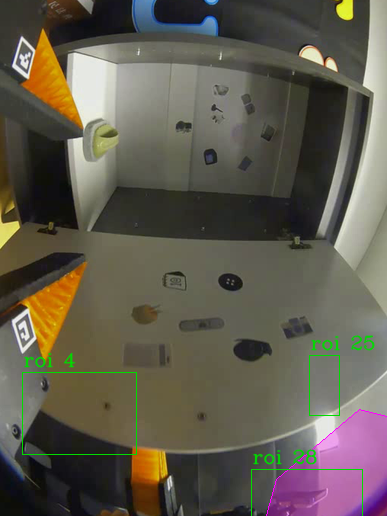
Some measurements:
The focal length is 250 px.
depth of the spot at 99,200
The camera depth at the spot at 99,200 is 526 millimeters.

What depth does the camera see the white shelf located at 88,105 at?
The depth of the white shelf located at 88,105 is 358 millimeters.

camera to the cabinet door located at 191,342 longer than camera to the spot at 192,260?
no

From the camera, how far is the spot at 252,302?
The distance from the camera to the spot at 252,302 is 347 millimeters.

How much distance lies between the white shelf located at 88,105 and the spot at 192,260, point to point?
The white shelf located at 88,105 and the spot at 192,260 sit about 370 millimeters from each other.

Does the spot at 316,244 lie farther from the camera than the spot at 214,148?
no

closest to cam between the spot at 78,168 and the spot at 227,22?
For the spot at 78,168 versus the spot at 227,22, closer to the camera is the spot at 78,168.

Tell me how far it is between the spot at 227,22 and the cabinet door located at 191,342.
The cabinet door located at 191,342 lies at a distance from the spot at 227,22 of about 830 millimeters.

